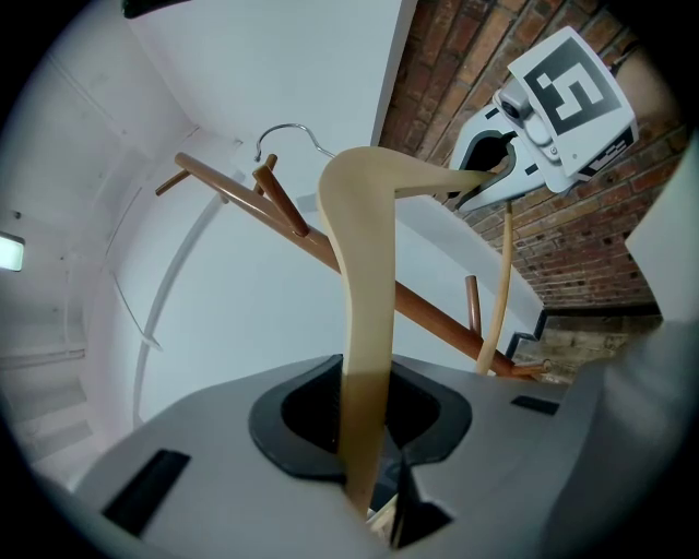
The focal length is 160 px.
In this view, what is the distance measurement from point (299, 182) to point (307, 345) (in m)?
0.76

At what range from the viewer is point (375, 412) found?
0.08 metres

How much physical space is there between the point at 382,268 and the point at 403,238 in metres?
0.65

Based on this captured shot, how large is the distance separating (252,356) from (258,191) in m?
0.80

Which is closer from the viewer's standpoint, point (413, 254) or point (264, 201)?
point (264, 201)

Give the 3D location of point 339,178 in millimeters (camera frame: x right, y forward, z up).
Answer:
(-8, 104, 69)

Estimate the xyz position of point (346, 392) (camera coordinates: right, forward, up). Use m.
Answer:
(-0.002, 0.083, -0.066)

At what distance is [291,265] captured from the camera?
763mm

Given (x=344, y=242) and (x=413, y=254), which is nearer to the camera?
(x=344, y=242)

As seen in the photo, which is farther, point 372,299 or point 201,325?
point 201,325

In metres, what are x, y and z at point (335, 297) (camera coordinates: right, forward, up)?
(-0.070, 0.755, -0.089)

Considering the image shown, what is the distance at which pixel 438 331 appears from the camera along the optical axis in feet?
0.65

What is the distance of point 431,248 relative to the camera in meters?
0.69

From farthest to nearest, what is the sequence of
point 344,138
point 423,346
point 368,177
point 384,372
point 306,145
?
point 423,346, point 306,145, point 344,138, point 368,177, point 384,372

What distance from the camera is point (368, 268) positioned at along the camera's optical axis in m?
0.09

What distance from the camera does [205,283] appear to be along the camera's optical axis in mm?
723

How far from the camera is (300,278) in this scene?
0.76 meters

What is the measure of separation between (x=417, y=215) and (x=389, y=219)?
697 millimetres

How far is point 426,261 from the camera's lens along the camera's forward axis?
2.240ft

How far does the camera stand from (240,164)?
29.27 inches

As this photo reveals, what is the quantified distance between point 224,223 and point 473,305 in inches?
43.51

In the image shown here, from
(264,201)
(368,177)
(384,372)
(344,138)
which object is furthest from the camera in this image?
(344,138)

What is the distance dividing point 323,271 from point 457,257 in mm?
626
